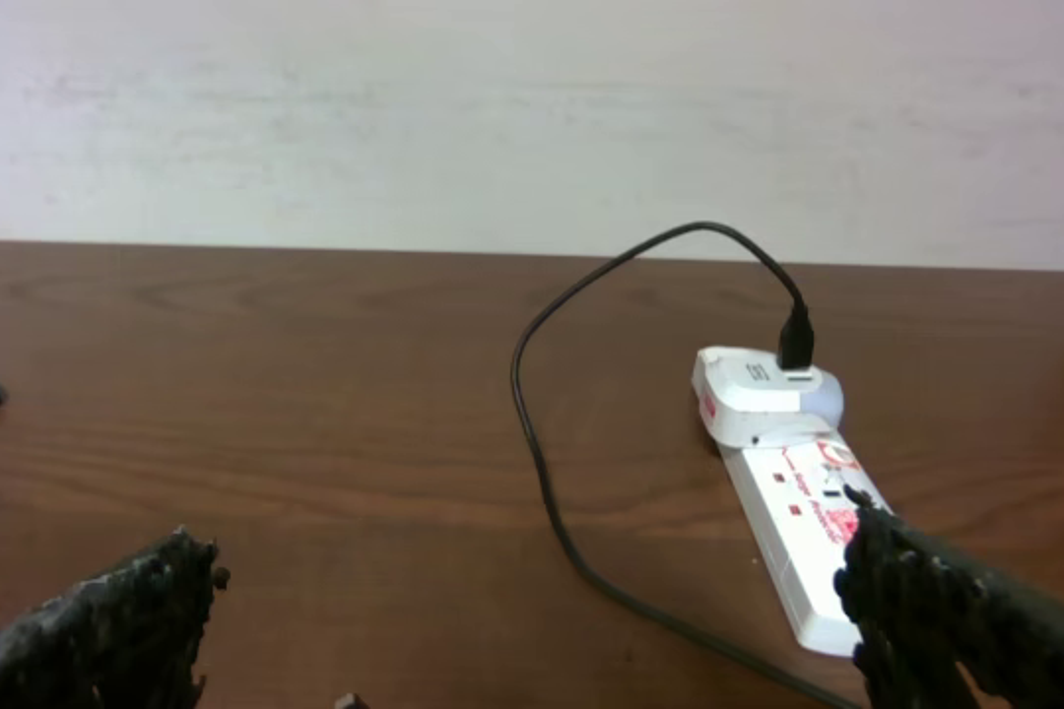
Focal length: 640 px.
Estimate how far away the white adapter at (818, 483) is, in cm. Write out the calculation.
True size ≈ 6.1 cm
Edge pixels: (745, 515), (859, 466)
Apparent size = √((859 − 745)² + (515 − 466)²) = 124 px
Depth = focal length × true size / apparent size = 640 × 6.1 / 124 = 31.5 cm
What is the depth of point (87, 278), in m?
0.549
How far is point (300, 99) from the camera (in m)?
0.535
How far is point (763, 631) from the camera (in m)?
0.270
